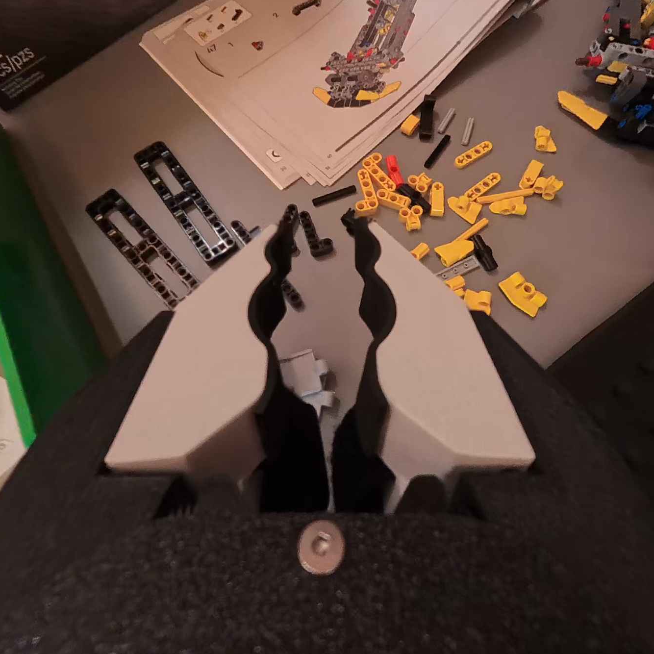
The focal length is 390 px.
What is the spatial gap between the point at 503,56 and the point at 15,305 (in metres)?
0.362

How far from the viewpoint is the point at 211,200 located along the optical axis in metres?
0.263

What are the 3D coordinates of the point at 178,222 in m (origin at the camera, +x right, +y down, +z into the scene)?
(-0.098, -0.071, 0.251)

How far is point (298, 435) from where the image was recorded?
0.225 meters

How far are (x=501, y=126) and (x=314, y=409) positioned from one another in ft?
0.791

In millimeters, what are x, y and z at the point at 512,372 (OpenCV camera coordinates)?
(37, 8, 81)

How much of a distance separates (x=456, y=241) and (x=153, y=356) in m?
0.212

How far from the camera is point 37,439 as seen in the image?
0.227 ft

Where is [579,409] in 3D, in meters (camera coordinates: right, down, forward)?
(0.046, 0.014, 0.075)

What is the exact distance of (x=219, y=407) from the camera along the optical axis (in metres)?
0.074

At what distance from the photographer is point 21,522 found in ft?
0.197

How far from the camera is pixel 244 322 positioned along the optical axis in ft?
0.302

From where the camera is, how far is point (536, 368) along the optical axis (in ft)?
0.270

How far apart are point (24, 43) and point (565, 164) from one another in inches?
15.52

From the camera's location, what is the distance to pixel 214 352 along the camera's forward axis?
85 millimetres

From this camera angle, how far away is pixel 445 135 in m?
0.272

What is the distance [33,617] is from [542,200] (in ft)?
0.986
